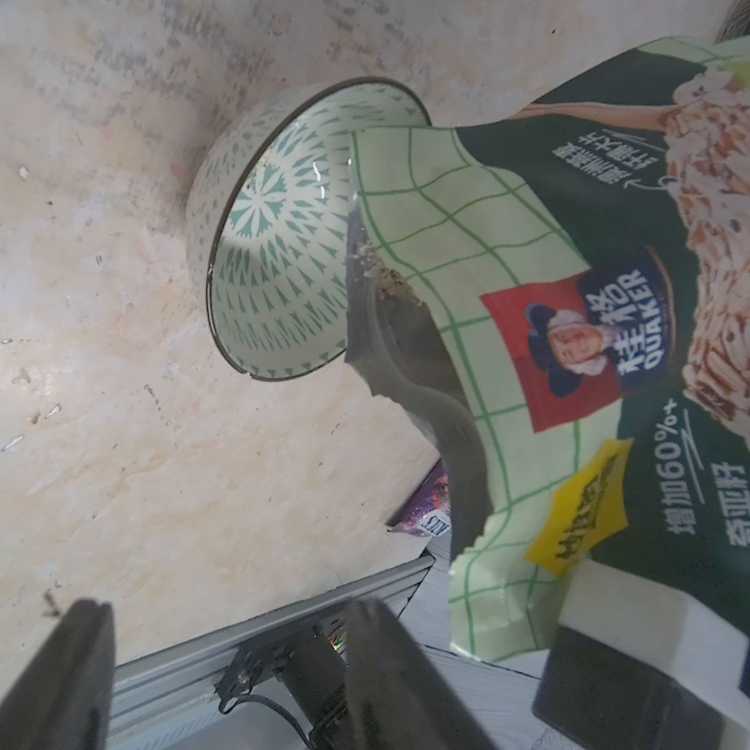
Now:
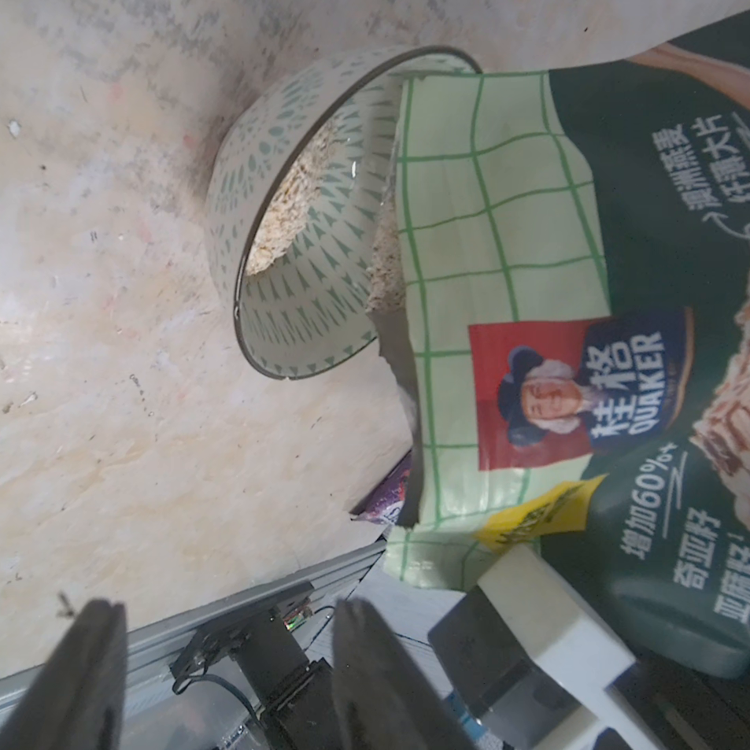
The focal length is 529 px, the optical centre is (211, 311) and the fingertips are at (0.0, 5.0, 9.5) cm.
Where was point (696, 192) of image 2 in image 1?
[608, 172]
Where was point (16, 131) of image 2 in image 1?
[25, 174]
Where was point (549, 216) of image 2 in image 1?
[504, 212]
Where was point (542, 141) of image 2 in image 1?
[470, 169]
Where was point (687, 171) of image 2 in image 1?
[592, 163]
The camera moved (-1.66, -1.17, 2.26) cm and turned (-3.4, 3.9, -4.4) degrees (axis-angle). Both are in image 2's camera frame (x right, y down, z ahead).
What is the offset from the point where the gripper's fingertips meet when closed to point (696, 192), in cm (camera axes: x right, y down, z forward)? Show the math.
Same point in image 1: (608, 172)
Lens distortion: small
Without the rotation = (608, 172) rotated by (3.4, -3.9, 4.4) degrees = (570, 174)
Disparity in x = 570 - 696 = -126 px
Pixels from centre = 570 - 211 = 359 px
Depth = (focal length * move right - pixels from centre * move ahead) / disparity = (529 * (-1.66) - 359 * 2.26) / (-126) = (-878.14 - 811.34) / (-126) = -1689.48 / (-126) = 13.4 cm
Right of the camera = (x - centre x) * depth / focal length = (696 - 211) * 13.4 / 529 = 12.3 cm
Down from the camera = (y - centre y) * depth / focal length = (192 - 311) * 13.4 / 529 = -3.0 cm
Offset = (right, down, depth) - fingertips = (12.3, -3.0, 13.4) - (0.0, 5.0, 9.5) = (12.3, -8.0, 3.9) cm
Would closing now pinch that exact spot? no
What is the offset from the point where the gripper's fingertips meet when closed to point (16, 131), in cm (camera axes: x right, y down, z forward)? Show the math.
Same point in image 1: (25, 174)
Lens distortion: small, but non-square pixels can throw off triangulation
Estimated depth ≈ 15.4 cm
Right of the camera ≈ -5.7 cm
Down from the camera ≈ -4.9 cm
Offset = (right, down, depth) - fingertips = (-5.7, -4.9, 15.4) - (0.0, 5.0, 9.5) = (-5.7, -9.9, 5.9) cm
Would closing now pinch that exact spot? no
